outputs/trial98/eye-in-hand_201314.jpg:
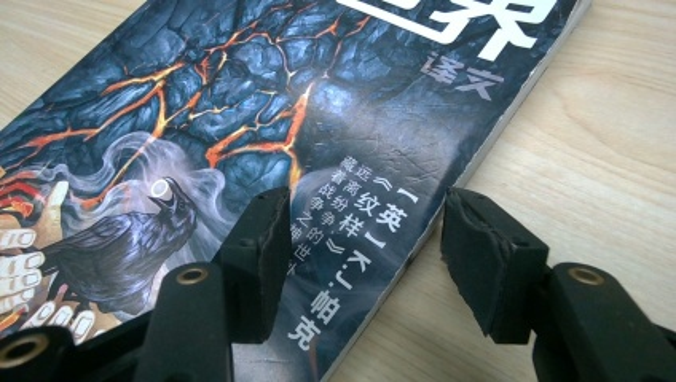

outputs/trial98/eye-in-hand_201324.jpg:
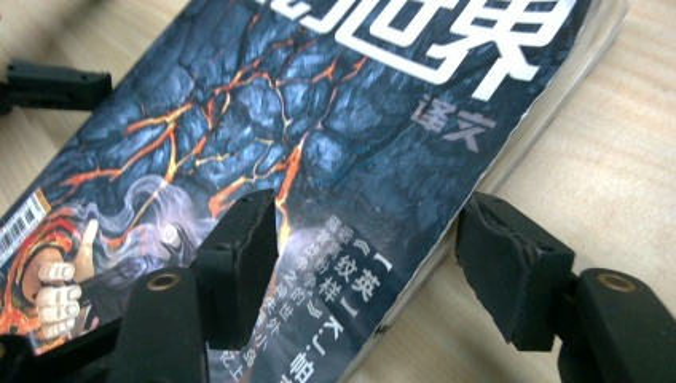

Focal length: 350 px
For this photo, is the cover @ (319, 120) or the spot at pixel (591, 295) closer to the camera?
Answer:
spot at pixel (591, 295)
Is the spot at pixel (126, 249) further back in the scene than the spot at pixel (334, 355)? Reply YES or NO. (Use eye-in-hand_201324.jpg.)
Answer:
YES
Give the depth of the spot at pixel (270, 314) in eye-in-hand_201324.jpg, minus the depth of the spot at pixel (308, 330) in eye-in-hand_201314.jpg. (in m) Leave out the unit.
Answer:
0.032
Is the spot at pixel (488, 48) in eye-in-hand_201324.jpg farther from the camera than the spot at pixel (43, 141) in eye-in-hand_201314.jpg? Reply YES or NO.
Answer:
NO
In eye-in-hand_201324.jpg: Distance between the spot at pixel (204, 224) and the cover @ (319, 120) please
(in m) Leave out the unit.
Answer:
0.063
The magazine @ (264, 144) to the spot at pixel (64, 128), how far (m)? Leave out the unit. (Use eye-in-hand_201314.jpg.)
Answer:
0.109
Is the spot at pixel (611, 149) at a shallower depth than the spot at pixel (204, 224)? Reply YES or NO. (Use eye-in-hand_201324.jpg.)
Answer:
YES
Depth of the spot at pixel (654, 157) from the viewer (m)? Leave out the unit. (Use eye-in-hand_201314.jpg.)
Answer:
0.111
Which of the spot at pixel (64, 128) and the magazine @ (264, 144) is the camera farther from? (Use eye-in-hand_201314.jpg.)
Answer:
spot at pixel (64, 128)
